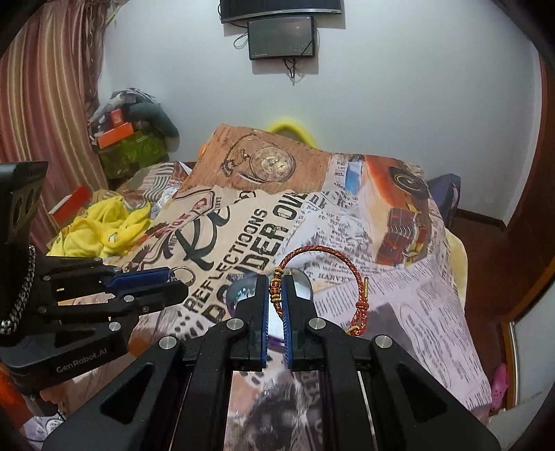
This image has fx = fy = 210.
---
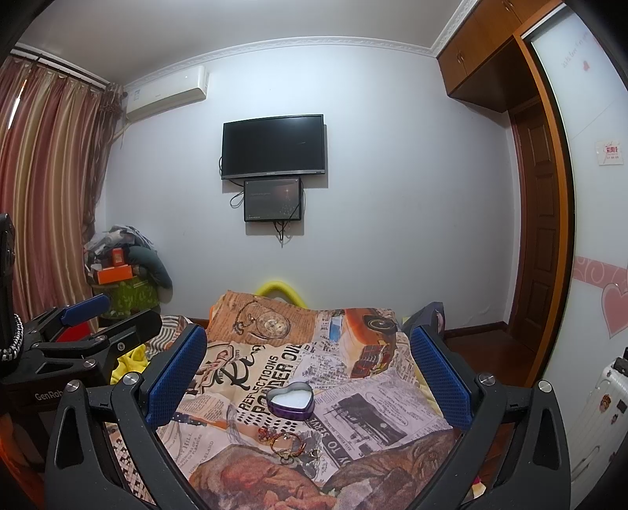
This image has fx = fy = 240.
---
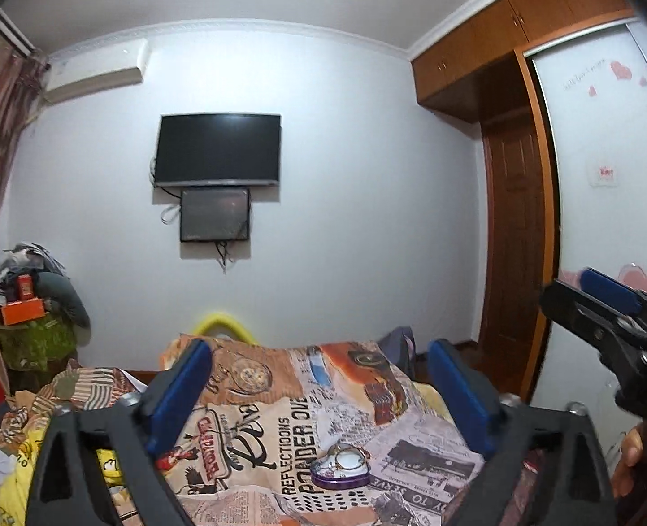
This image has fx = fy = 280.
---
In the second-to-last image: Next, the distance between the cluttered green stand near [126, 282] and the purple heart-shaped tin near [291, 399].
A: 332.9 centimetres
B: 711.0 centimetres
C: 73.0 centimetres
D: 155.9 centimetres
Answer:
D
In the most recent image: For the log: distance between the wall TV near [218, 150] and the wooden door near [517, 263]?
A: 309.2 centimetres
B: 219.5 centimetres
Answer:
B
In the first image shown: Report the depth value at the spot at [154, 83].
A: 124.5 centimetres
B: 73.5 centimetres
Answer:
A
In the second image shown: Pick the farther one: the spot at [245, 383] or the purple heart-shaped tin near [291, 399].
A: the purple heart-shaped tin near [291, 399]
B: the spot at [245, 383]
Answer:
B
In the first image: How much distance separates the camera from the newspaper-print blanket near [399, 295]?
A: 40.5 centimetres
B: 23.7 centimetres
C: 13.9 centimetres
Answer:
B
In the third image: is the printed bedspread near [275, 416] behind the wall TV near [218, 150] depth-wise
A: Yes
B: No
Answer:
B
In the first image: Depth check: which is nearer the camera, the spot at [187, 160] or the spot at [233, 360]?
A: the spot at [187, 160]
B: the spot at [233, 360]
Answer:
B
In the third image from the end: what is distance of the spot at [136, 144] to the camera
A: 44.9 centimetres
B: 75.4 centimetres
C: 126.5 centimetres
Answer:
C
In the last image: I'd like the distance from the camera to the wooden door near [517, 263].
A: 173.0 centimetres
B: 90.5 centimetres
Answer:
A
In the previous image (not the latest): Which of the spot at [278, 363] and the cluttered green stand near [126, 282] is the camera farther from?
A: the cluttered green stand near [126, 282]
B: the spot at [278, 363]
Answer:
A
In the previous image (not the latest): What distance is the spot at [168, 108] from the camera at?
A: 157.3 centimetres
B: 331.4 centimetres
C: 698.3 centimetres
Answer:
A
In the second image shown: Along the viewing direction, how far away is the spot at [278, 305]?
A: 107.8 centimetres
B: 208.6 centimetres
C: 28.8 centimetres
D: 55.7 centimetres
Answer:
A
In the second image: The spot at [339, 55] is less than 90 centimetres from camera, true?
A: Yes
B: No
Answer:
B
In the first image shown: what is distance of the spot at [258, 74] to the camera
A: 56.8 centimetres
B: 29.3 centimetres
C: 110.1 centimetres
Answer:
C
